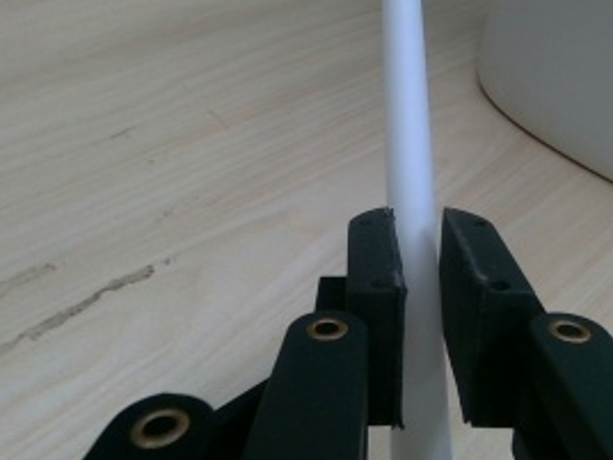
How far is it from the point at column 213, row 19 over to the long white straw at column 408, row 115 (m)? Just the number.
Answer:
0.235
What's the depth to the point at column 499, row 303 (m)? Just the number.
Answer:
0.073
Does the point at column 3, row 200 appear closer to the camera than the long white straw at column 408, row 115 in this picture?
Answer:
no
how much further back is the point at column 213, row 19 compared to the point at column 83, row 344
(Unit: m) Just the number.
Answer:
0.133
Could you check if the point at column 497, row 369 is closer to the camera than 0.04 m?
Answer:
no
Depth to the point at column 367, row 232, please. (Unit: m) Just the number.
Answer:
0.096
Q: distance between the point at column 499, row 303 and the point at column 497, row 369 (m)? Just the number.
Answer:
0.011
